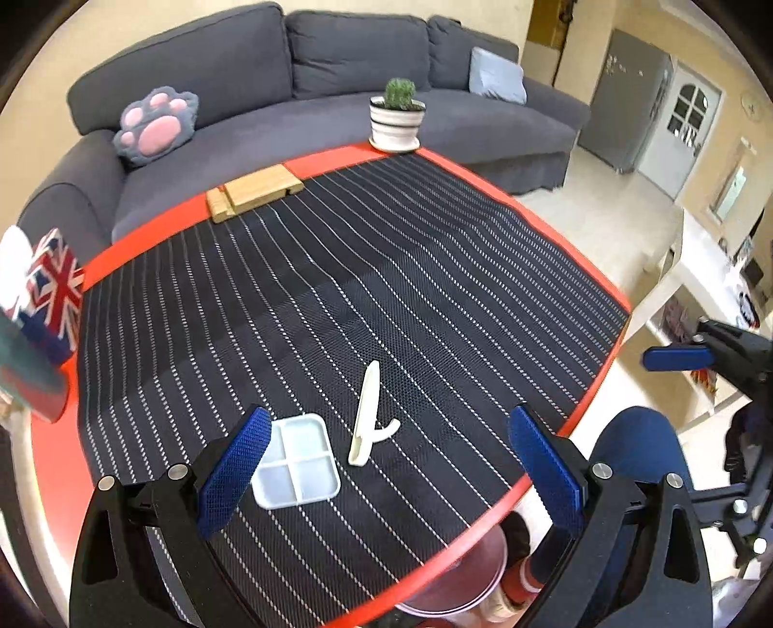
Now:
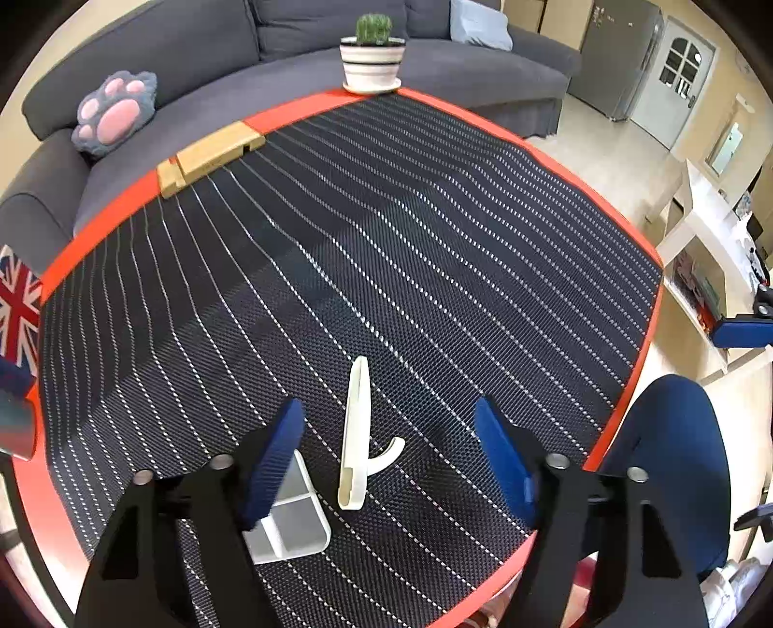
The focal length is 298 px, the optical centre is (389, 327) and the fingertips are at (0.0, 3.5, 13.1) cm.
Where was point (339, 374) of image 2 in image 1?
[357, 374]
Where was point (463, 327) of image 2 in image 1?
[448, 349]
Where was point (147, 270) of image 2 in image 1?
[201, 280]
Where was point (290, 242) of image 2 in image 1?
[325, 276]
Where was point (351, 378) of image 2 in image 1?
[366, 375]
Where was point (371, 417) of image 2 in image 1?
[378, 403]
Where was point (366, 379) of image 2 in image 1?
[377, 376]
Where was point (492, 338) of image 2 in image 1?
[470, 360]
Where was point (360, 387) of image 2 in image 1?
[372, 381]
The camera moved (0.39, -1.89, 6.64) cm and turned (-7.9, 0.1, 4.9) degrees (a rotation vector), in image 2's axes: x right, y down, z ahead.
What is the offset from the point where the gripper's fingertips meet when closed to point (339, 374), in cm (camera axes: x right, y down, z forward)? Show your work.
In image 1: (357, 374)
Lens distortion: small
With the camera's turn undone = (357, 374) rotated by (7.9, -0.1, -4.9) degrees = (359, 335)
Parallax in y = 335 - 374 = -39 px
Pixels from centre = 335 - 327 = 8 px
Depth = (focal length * move down - pixels from centre * move ahead) / parallax = (298 * (-1.89) - 8 * 6.64) / (-39) = (-563.22 - 53.12) / (-39) = -616.34 / (-39) = 15.8 cm
Right of the camera = (x - centre x) * depth / focal length = (339 - 389) * 15.8 / 298 = -2.7 cm
Down from the camera = (y - centre y) * depth / focal length = (374 - 327) * 15.8 / 298 = 2.5 cm
From the fingertips = (right, down, depth) - fingertips = (-2.7, 2.5, 15.8) - (0.0, 3.5, 13.1) = (-2.7, -1.0, 2.7) cm
Between the fingers? no
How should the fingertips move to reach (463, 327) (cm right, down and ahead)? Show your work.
In image 1: (448, 349)
Lens distortion: small
With the camera's turn undone = (448, 349) rotated by (7.9, -0.1, -4.9) degrees = (447, 303)
Parallax in y = 303 - 327 = -24 px
Pixels from centre = 303 - 327 = -24 px
Depth = (focal length * move down - pixels from centre * move ahead) / parallax = (298 * (-1.89) - (-24) * 6.64) / (-24) = (-563.22 - (-159.36)) / (-24) = -403.86 / (-24) = 16.8 cm
Right of the camera = (x - centre x) * depth / focal length = (463 - 389) * 16.8 / 298 = 4.2 cm
Down from the camera = (y - centre y) * depth / focal length = (327 - 327) * 16.8 / 298 = 0.0 cm
From the fingertips = (right, down, depth) - fingertips = (4.2, 0.0, 16.8) - (0.0, 3.5, 13.1) = (4.2, -3.5, 3.7) cm
Between the fingers? no
